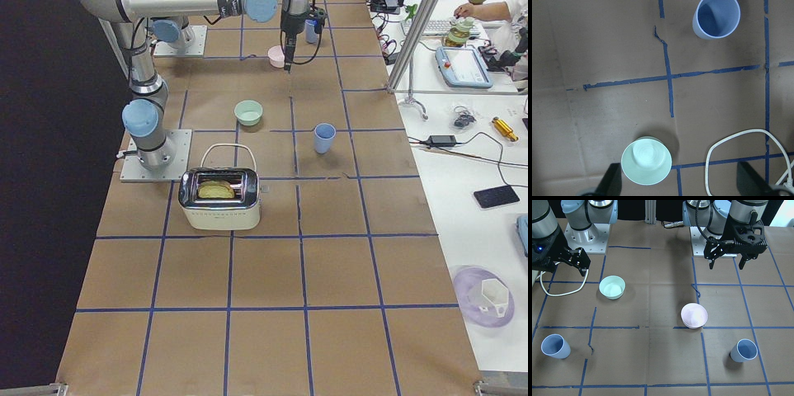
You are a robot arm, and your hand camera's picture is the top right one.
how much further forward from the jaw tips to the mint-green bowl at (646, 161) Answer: approximately 12.6 in
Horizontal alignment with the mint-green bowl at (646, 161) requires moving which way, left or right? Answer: left
